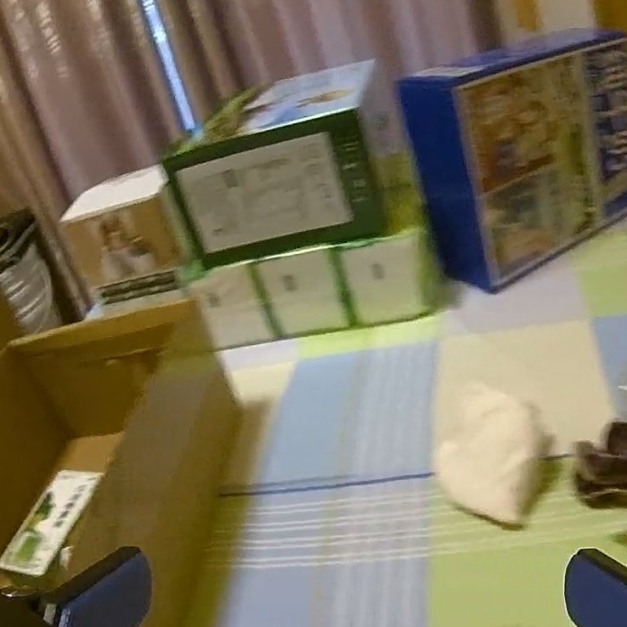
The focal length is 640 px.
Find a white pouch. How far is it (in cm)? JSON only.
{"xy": [491, 463], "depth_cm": 42.6}
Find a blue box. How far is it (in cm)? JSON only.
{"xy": [530, 152], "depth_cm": 59.8}
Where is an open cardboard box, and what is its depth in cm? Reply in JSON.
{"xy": [183, 442], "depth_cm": 46.4}
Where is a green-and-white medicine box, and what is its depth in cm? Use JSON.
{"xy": [49, 522], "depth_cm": 48.6}
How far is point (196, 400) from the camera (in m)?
0.497
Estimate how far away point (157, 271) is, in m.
0.681
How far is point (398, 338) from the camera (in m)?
0.635
